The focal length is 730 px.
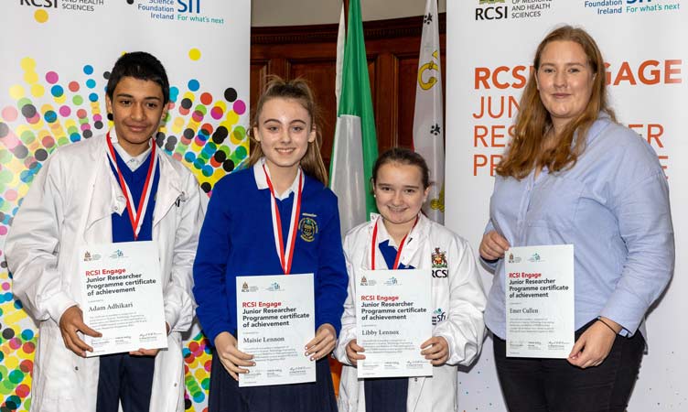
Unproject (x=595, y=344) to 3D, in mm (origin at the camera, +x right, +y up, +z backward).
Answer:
(787, -435, -2299)

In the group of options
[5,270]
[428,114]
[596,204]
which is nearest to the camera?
[596,204]

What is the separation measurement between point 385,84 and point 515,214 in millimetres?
4227

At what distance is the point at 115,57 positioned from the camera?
376cm

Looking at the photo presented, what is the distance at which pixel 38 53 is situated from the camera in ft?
11.9

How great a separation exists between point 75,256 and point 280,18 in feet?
15.5

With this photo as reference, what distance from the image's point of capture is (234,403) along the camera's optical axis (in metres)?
2.79

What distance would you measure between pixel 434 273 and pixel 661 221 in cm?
100

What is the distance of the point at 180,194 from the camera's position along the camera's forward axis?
3031 millimetres

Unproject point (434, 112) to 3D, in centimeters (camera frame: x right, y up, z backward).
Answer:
(58, 61, -476)

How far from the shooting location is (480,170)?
3912 millimetres

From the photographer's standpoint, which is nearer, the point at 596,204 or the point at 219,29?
the point at 596,204

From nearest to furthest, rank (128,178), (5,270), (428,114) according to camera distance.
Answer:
(128,178) < (5,270) < (428,114)

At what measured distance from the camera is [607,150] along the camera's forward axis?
2.40 m

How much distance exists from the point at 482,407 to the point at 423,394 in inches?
41.7

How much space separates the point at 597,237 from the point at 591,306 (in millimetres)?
227

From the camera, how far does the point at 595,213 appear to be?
242 cm

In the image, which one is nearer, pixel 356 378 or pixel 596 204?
pixel 596 204

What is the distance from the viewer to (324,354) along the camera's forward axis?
275 cm

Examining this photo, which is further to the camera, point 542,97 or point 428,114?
point 428,114

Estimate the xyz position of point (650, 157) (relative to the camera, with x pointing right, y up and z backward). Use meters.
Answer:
(1.00, 0.16, -2.39)

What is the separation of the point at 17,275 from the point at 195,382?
1.42m

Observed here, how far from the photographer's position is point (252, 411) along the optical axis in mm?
2740
